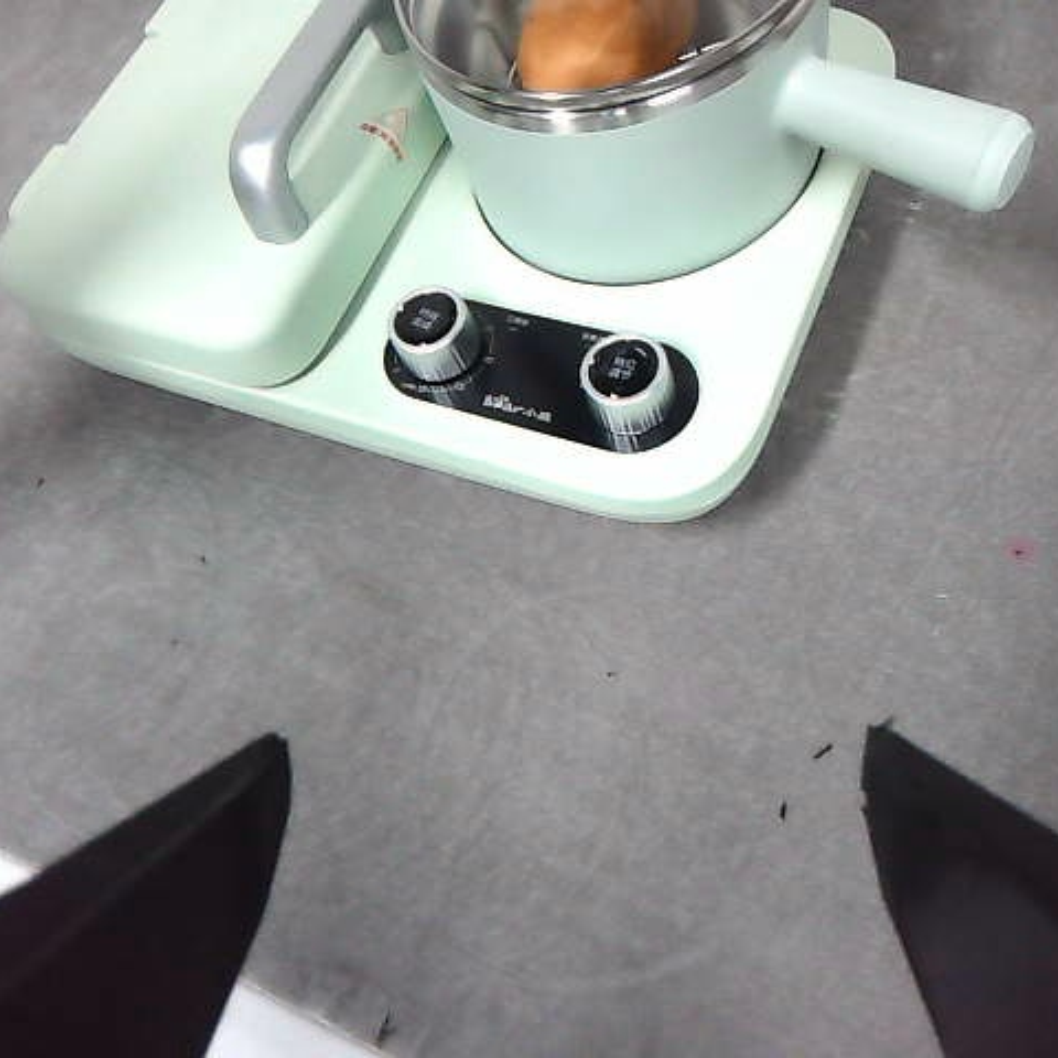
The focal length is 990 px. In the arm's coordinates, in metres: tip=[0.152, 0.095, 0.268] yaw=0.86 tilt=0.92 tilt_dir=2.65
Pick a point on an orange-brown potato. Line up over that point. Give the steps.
Orange-brown potato: at (580, 45)
Going straight down, the gripper lands at: (775, 974)
Gap right in the picture ≈ -0.028 m
Gap up in the picture ≈ 0.290 m
Picture right, in the arm's axes = (cos(yaw), sin(yaw)) = (cos(0.86), sin(0.86)) = (0.652, 0.758)
Picture up, in the arm's axes = (-sin(yaw), cos(yaw)) = (-0.758, 0.652)
Move = gap right * picture right + gap up * picture up = -0.028 * (0.652, 0.758) + 0.290 * (-0.758, 0.652) = (-0.238, 0.168) m
New position = tip + move = (0.152, 0.095) + (-0.238, 0.168) = (-0.086, 0.263) m
Distance to move = sqrt((-0.238)^2 + 0.168^2) = 0.291 m
Already lined up (within 0.02 m)? 0.291 >= 0.02, so no
